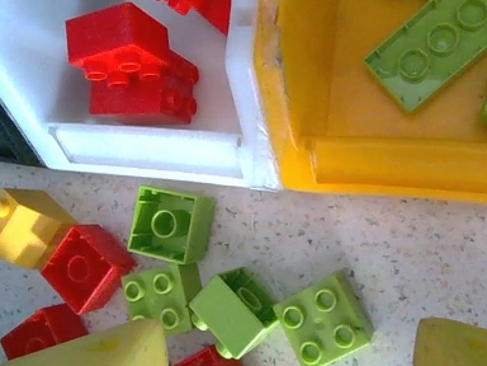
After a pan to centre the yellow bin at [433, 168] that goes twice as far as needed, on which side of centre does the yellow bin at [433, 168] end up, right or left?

left

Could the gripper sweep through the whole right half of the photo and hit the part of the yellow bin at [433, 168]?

yes

